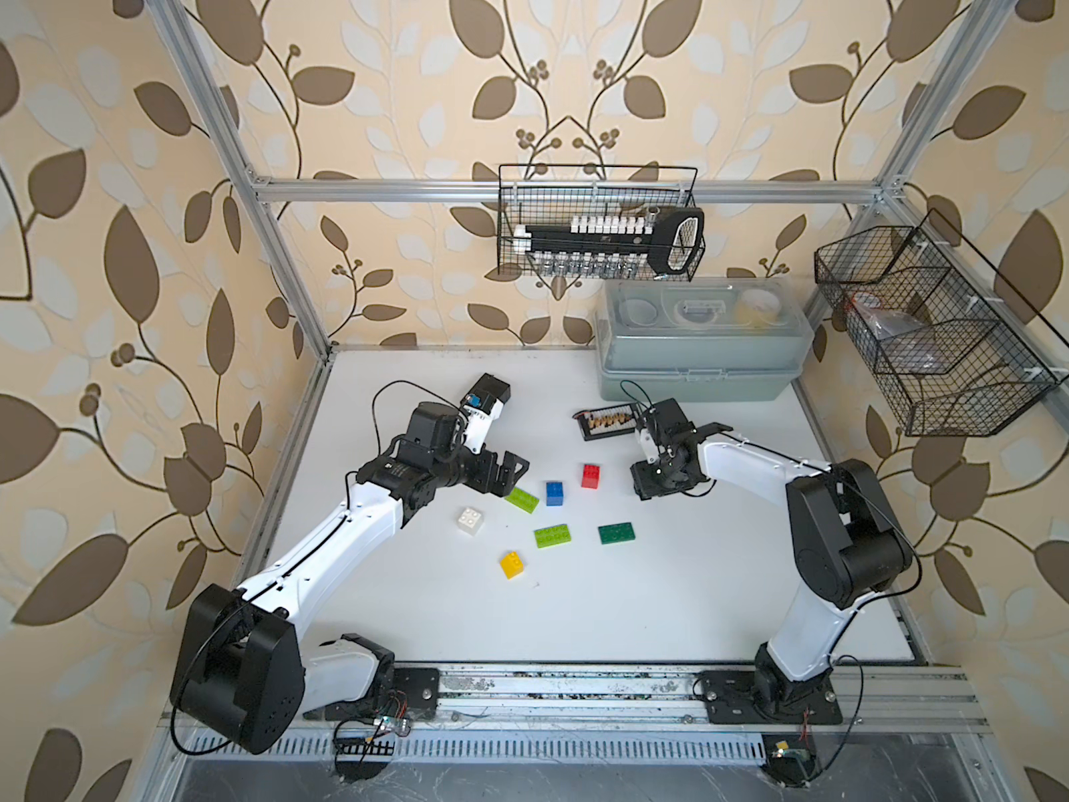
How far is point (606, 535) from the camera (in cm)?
91.1
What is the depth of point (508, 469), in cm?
72.6
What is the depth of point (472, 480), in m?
0.737
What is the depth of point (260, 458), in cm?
97.6
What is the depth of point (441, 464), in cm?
67.5
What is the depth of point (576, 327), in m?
1.208
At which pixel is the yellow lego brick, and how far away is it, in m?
(511, 561), 0.869 m
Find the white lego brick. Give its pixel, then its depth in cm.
(470, 520), 90.4 cm
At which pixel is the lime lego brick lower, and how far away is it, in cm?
(552, 536), 91.6 cm
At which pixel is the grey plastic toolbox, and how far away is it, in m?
(657, 339), 0.960 m
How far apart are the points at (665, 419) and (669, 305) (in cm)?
40.2
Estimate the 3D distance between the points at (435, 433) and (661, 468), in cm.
40.0
